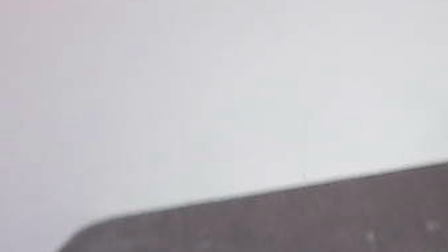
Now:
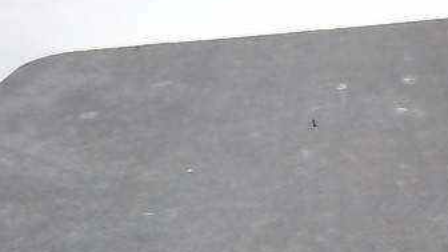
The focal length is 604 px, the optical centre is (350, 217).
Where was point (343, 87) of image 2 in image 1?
[372, 237]
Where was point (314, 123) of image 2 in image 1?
out of view
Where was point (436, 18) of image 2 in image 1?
out of view
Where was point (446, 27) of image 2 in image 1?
out of view
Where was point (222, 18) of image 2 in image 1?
[256, 175]
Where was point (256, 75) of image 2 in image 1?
[291, 229]
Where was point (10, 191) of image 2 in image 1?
out of view
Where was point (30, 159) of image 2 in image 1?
out of view
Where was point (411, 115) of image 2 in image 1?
out of view
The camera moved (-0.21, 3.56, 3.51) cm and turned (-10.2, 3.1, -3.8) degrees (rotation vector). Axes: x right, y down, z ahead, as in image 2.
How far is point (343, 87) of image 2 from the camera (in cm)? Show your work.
Same point in image 1: (372, 237)
Lens distortion: small
Without the rotation = (372, 237) rotated by (10.2, -3.1, 3.8) degrees = (342, 129)
Parallax in y = 129 − 87 = 42 px
Pixels from centre = 129 − 217 = -88 px
Depth = (focal length × move down − pixels from centre × move ahead) / parallax = (604 × 3.56 − (-88) × 3.51) / 42 = (2150.24 − (-308.88)) / 42 = 2459.12 / 42 = 58.6 cm
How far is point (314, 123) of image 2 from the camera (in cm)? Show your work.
Same point in image 1: out of view, so can't triangulate
Estimated depth ≈ 51.6 cm
